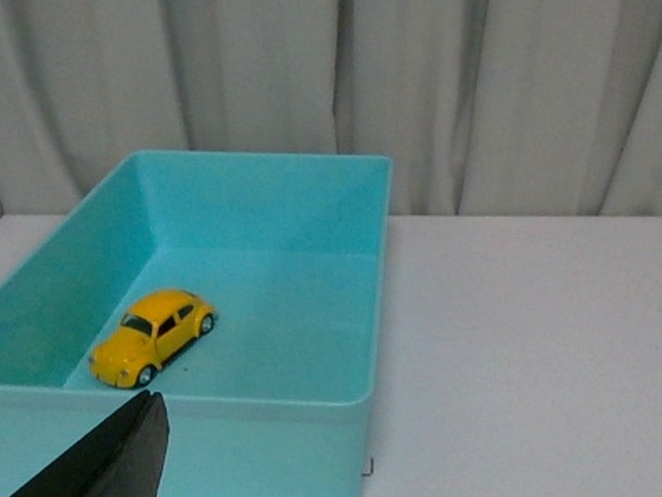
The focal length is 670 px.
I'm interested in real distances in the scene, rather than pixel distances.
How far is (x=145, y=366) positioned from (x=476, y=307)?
0.892 feet

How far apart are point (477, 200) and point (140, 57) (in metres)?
0.342

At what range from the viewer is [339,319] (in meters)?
0.545

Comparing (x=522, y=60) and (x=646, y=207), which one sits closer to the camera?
(x=522, y=60)

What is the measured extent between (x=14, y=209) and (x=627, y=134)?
24.30 inches

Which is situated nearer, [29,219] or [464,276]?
[464,276]

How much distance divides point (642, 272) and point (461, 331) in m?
0.203

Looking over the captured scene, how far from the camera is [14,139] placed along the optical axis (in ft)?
2.123

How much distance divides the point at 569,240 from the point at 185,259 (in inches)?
14.89

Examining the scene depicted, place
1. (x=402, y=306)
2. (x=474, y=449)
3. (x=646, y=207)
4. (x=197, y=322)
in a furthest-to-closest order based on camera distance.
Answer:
(x=646, y=207) → (x=402, y=306) → (x=197, y=322) → (x=474, y=449)

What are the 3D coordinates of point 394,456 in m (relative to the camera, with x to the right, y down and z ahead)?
(0.041, 0.133, 0.422)

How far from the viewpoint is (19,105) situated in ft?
2.056

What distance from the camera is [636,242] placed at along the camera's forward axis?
64.5 cm

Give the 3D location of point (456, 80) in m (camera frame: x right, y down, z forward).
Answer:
(0.112, -0.150, 0.593)

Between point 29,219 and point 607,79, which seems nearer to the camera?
point 607,79

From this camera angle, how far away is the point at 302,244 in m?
0.622

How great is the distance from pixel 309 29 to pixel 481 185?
0.222 metres

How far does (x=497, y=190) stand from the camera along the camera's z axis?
25.65 inches

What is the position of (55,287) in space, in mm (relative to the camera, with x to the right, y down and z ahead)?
(-187, 27, 461)

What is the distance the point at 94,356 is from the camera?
48.1cm

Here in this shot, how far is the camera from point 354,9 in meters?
0.566

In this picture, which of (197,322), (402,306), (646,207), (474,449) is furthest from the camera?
(646,207)

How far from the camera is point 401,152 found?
63.4 centimetres
